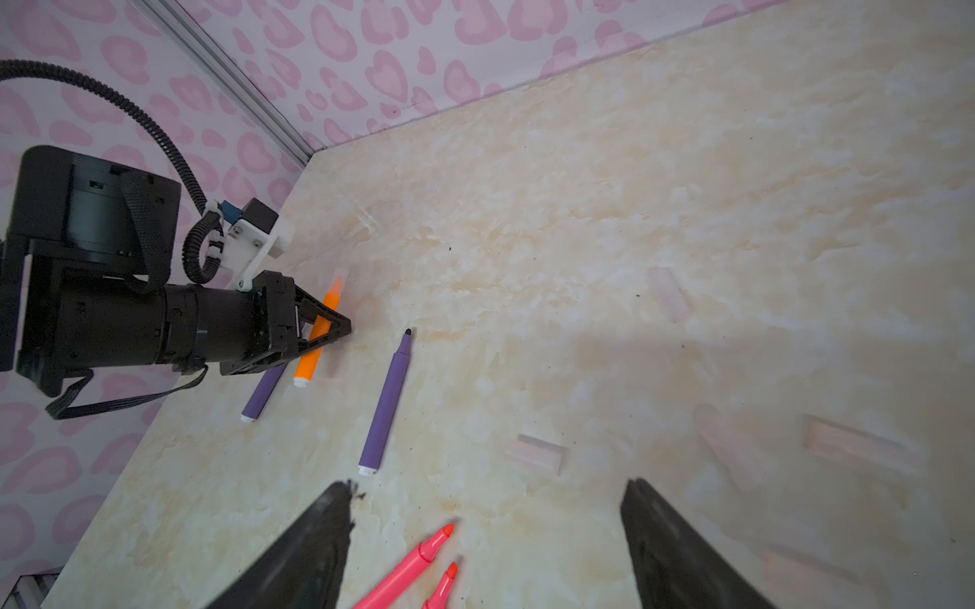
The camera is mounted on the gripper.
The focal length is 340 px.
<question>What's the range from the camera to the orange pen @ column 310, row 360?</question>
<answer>13 inches</answer>
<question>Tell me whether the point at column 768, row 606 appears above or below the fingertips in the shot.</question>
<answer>below</answer>
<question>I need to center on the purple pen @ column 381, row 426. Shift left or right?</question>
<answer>left</answer>
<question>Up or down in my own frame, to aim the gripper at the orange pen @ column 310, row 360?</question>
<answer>down</answer>
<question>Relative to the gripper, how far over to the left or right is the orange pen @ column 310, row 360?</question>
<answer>left by 7 inches</answer>
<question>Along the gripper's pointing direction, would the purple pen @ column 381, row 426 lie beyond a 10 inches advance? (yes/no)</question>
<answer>no</answer>
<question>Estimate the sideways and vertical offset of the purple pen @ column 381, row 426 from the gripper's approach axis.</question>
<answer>left by 3 inches; down by 5 inches</answer>
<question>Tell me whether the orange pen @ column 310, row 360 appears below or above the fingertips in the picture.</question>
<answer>above</answer>
